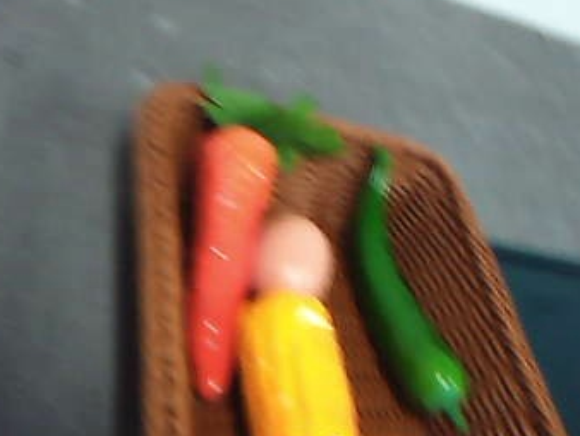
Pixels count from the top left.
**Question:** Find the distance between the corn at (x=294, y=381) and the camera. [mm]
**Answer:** 322 mm

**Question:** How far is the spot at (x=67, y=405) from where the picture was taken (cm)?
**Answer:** 34.1 cm

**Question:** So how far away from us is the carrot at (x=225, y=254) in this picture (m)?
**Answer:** 0.372 m

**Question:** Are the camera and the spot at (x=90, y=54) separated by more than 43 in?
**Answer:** no

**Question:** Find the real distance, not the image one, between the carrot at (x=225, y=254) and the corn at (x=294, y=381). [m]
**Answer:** 0.078 m

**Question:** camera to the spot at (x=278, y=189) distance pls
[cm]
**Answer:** 45.5 cm

